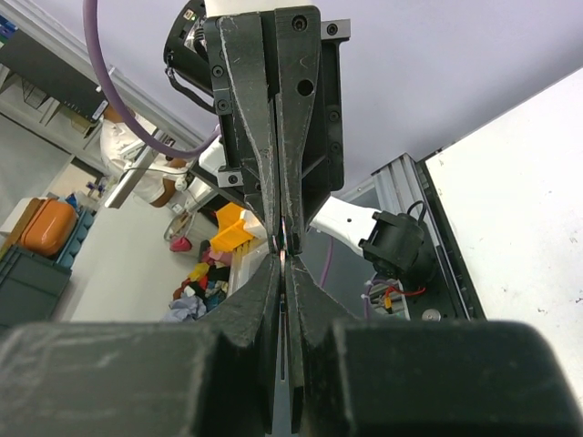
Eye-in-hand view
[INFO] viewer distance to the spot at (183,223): 2910 millimeters.
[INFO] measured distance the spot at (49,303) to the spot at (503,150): 2227 millimeters.
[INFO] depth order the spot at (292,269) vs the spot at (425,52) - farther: The spot at (425,52).
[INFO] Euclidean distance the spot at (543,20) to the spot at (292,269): 698 millimeters.
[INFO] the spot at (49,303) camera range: 1945 millimeters.
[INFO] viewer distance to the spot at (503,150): 619 millimeters.
